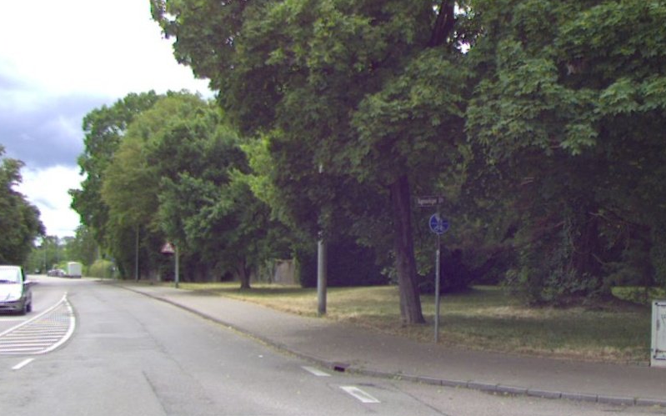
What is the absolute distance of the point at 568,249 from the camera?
87.3 feet

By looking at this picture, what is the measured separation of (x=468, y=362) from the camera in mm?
14014

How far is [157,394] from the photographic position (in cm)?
1044

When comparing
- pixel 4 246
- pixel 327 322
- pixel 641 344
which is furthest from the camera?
pixel 4 246

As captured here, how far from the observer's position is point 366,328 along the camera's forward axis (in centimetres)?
2039

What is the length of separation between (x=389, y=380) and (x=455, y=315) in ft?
35.2

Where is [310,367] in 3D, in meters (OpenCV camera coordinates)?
(-0.39, 2.72, 14.52)

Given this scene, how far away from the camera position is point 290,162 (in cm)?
1981

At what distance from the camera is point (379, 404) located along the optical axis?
10096 mm

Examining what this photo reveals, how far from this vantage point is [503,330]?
17.5 m

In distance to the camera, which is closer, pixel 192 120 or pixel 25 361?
pixel 25 361

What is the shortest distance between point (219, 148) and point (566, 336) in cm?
3017

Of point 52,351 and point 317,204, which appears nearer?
point 52,351

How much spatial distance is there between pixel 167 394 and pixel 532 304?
59.7 feet

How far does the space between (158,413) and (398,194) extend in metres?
11.2

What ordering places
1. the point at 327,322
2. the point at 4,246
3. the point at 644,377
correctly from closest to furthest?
the point at 644,377
the point at 327,322
the point at 4,246

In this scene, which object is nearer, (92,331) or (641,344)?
(641,344)

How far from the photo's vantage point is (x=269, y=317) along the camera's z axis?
82.9 ft

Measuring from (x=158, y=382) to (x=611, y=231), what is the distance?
1800 centimetres

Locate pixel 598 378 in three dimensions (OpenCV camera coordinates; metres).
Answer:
(3.96, 2.43, 11.98)

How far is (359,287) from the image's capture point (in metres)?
41.3

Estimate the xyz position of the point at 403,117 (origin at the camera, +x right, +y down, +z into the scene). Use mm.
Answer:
(1202, -1428, 13974)

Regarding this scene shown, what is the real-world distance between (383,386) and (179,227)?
37.1 metres
